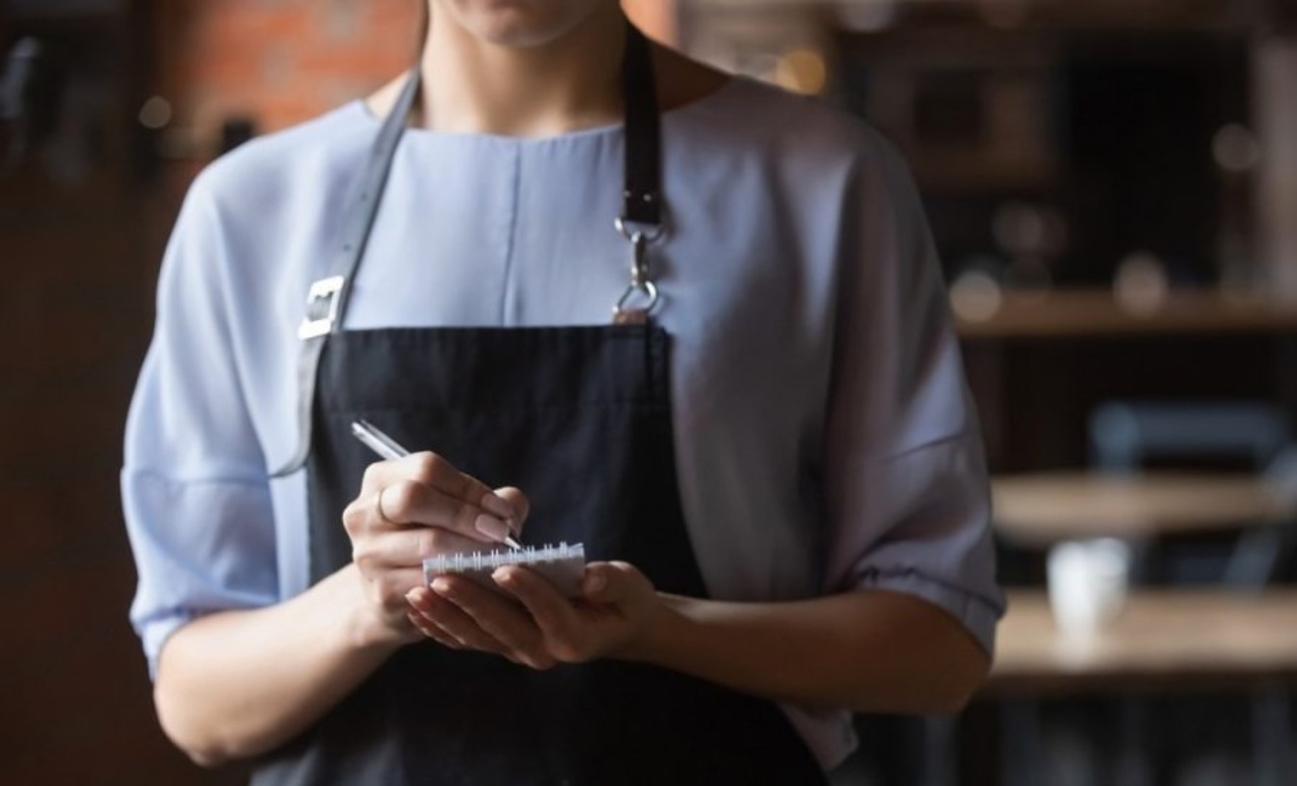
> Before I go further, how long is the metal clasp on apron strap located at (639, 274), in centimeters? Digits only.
5.7
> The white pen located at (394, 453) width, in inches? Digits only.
0.4
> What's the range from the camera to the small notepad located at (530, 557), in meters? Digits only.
1.543
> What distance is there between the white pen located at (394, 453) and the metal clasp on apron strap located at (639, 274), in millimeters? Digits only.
178
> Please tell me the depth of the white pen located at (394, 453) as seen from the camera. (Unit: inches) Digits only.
66.7
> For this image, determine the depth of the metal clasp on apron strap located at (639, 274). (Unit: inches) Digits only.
68.8
